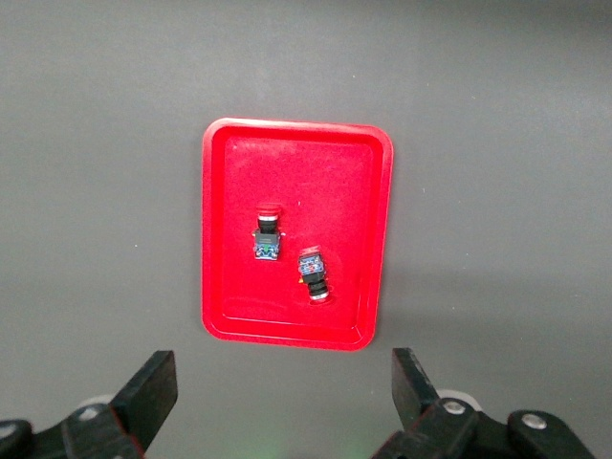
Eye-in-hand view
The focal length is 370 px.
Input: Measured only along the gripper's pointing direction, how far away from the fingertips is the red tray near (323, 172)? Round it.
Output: 0.39 m
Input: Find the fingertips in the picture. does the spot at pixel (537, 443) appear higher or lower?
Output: Lower
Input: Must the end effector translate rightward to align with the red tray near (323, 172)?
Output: Yes
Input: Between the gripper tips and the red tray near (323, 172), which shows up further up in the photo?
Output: The red tray near (323, 172)
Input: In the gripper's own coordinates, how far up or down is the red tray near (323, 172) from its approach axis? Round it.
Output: 0.12 m up
